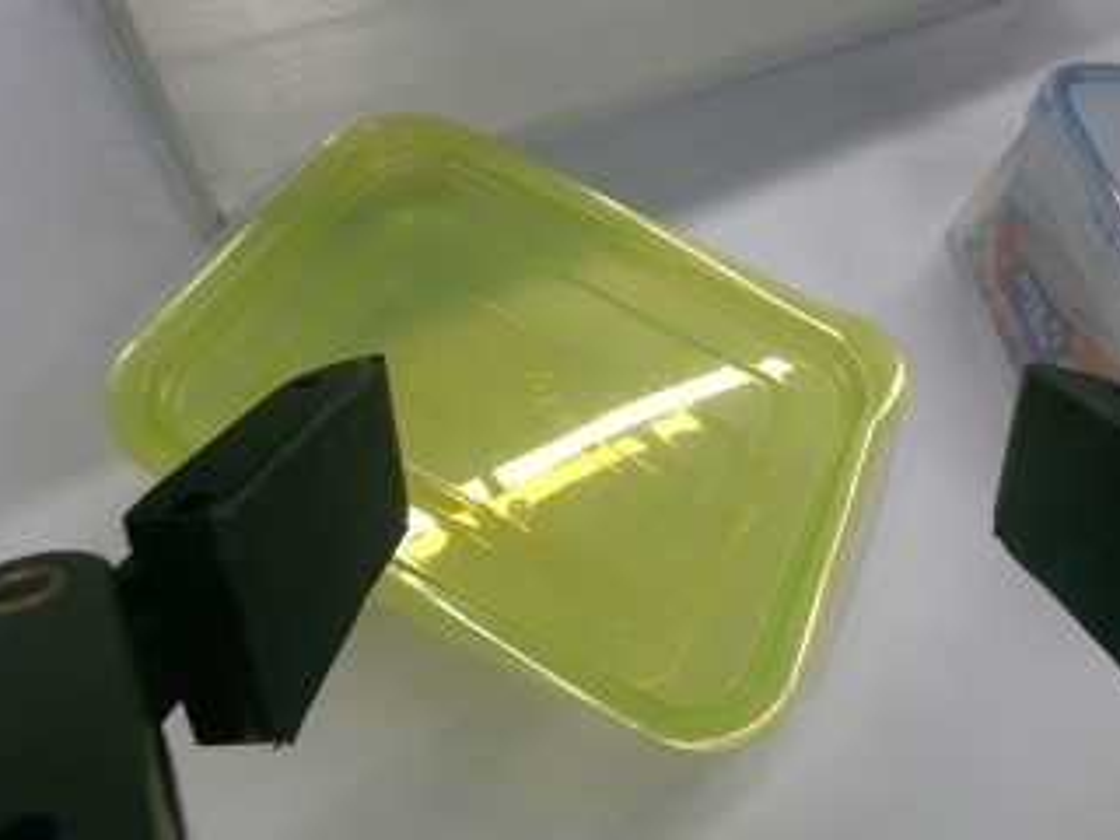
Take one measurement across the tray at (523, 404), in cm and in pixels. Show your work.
True span ≈ 14.8 cm
Opposite edges: (210, 263), (833, 566)
Span in the image = √((833 − 210)² + (566 − 263)²) = 693 px
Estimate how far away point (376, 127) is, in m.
0.187
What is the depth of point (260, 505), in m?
0.072
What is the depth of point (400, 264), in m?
0.229
